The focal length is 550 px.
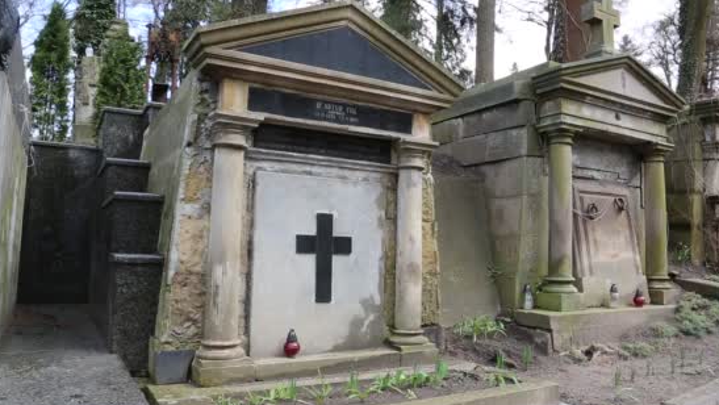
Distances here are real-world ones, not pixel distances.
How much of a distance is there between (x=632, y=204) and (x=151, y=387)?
6401 millimetres

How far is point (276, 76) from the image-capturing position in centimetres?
431

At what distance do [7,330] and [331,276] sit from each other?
2.72m

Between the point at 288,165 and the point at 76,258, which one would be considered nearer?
the point at 288,165

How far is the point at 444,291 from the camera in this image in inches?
247

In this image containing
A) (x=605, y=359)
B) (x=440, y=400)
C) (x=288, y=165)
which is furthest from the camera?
(x=605, y=359)

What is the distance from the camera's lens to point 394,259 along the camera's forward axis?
4972 mm

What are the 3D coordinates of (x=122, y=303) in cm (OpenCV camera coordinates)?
(-178, 75, 418)

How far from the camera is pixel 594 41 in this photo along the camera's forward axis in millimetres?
7153

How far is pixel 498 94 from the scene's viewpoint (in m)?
6.88

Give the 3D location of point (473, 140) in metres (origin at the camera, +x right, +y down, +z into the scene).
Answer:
(1.52, -0.83, 7.31)

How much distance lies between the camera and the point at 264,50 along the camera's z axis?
4.32 meters

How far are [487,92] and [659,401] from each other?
13.7 ft

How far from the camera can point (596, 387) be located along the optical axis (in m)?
4.71

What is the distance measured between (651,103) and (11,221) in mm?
7186

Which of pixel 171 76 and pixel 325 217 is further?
pixel 171 76

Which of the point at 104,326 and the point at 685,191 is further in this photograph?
the point at 685,191

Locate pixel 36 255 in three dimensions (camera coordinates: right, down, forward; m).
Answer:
(-3.67, 0.60, 6.34)

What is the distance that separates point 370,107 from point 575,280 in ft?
10.9

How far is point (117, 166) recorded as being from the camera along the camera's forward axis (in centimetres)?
574

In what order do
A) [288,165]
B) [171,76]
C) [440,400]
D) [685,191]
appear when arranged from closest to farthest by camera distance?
1. [440,400]
2. [288,165]
3. [685,191]
4. [171,76]

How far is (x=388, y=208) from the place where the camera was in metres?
5.02

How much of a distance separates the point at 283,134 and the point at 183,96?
3.32 feet
